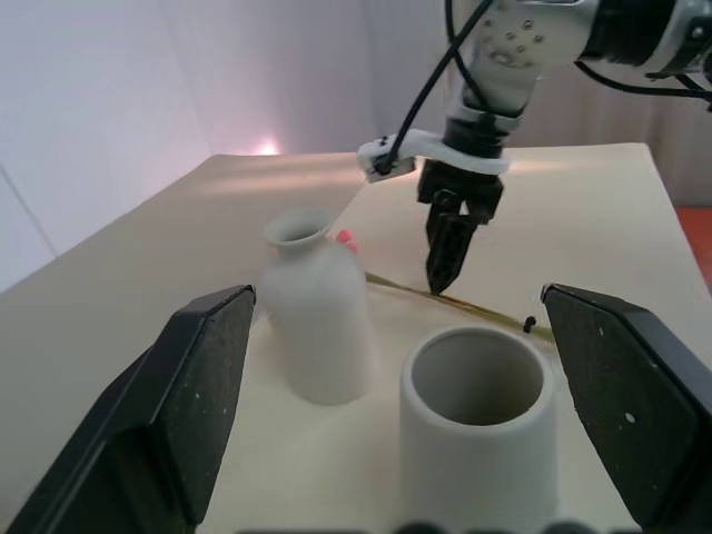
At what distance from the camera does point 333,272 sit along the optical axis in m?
0.28

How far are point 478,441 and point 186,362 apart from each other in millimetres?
127

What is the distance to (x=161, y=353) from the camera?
6.7 cm

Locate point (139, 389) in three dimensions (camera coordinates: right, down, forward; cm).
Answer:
(-3.0, 1.7, 6.1)

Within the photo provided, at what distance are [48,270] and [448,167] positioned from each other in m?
0.58

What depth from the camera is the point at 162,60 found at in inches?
31.90

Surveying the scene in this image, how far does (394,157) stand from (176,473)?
0.973ft

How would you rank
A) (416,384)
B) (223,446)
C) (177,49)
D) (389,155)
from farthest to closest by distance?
1. (177,49)
2. (389,155)
3. (416,384)
4. (223,446)

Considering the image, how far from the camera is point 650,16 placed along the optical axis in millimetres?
250

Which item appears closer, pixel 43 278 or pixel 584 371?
pixel 584 371

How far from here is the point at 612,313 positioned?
0.247 ft

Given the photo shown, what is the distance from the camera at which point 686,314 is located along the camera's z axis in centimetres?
35.3

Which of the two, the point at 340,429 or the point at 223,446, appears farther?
the point at 340,429

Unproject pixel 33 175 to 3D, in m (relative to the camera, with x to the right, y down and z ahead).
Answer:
(-0.456, -0.133, 0.612)

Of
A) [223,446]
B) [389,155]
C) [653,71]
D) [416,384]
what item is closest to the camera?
[223,446]

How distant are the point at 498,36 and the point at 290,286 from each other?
210mm

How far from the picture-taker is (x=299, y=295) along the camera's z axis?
0.938ft

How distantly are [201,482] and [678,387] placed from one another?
7.2cm

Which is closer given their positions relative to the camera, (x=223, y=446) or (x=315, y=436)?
(x=223, y=446)

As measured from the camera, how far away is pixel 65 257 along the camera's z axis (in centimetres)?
63.7

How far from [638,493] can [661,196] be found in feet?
1.85

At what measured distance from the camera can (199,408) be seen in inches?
2.70

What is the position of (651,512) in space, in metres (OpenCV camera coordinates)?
(0.045, 0.037, 0.067)
